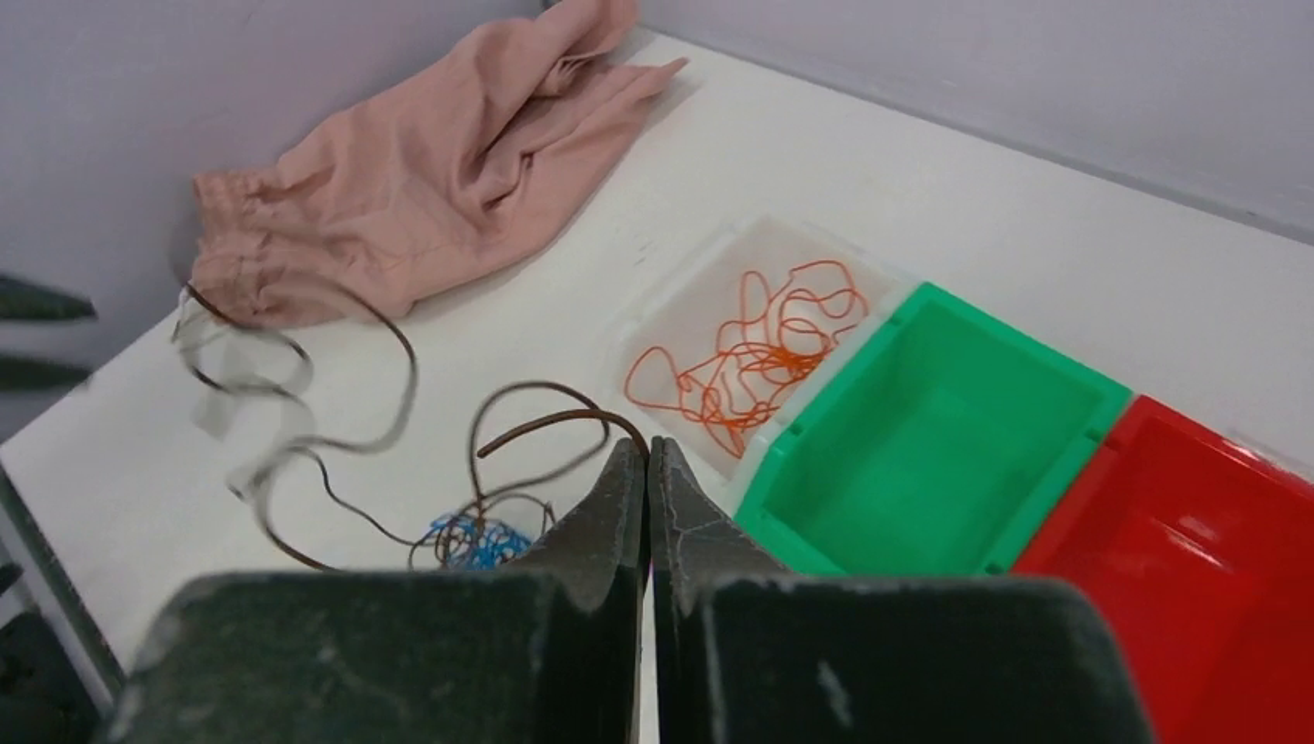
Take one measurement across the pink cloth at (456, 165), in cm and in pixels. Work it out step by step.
Actual size: about 43.6 cm
Edge pixels: (207, 298), (645, 66)
Size in the image = sqrt((645 - 207)^2 + (298 - 66)^2) = 496 px
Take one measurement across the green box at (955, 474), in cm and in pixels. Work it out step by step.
Actual size: about 11.9 cm
Edge pixels: (830, 383), (1034, 532)
Size in the image = sqrt((1034 - 830)^2 + (532 - 383)^2) = 253 px
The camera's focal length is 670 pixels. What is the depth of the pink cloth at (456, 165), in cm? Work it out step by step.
Depth = focal length * actual size / size in the image = 670 * 43.6 / 496 = 58.9 cm
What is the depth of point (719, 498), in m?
0.378
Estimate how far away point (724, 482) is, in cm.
38.0
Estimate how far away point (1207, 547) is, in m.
0.352
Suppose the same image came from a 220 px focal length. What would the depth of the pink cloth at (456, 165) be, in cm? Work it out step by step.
Depth = focal length * actual size / size in the image = 220 * 43.6 / 496 = 19.3 cm
